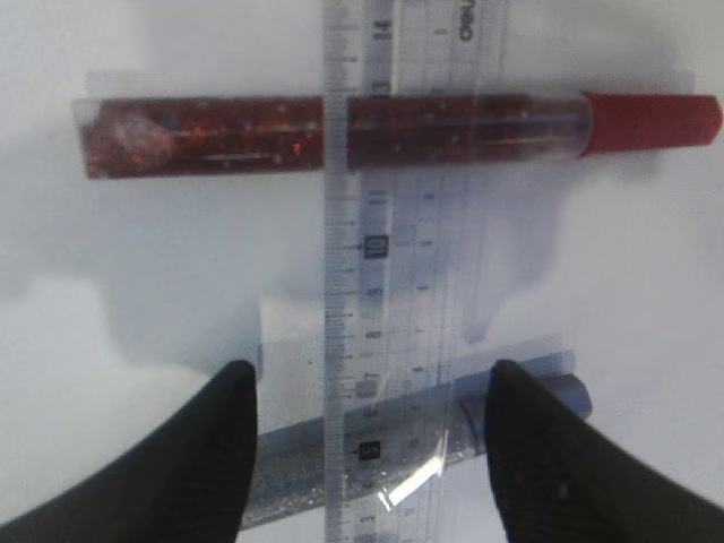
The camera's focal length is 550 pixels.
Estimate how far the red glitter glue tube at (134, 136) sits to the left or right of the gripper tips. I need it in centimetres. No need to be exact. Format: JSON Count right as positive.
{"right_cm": -4}

